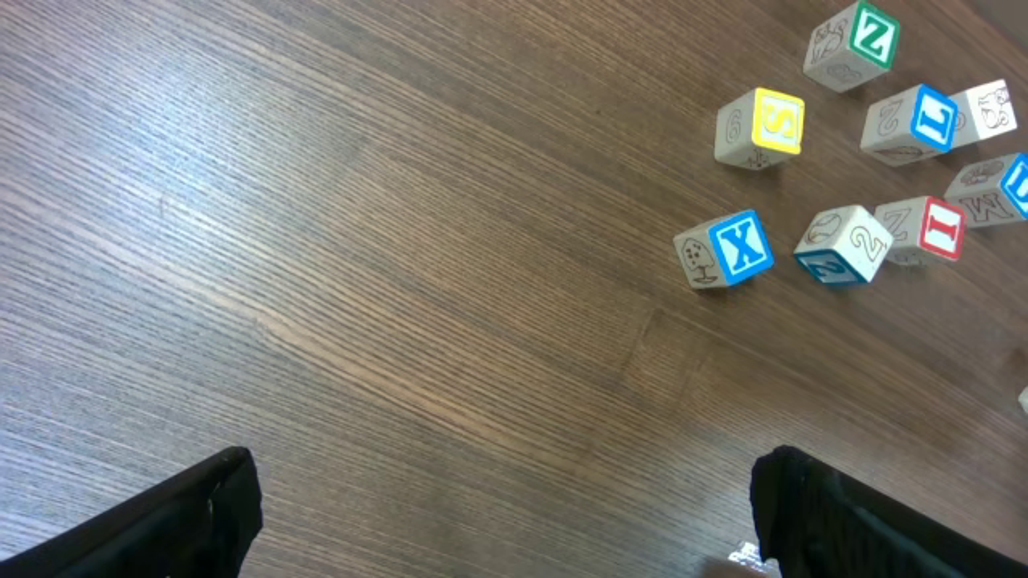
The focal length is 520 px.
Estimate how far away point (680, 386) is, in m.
0.272
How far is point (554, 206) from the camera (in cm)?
26.0
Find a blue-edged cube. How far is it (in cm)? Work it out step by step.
Location: (723, 248)
Edges: (682, 268), (765, 236)
Size in the image = √((765 - 682)² + (268 - 236)²) = 89 px
Actual size ≈ 4.2 cm
Depth = focal length · actual size / size in the image = 520 · 4.2 / 89 = 24.5 cm
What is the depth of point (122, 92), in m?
0.215
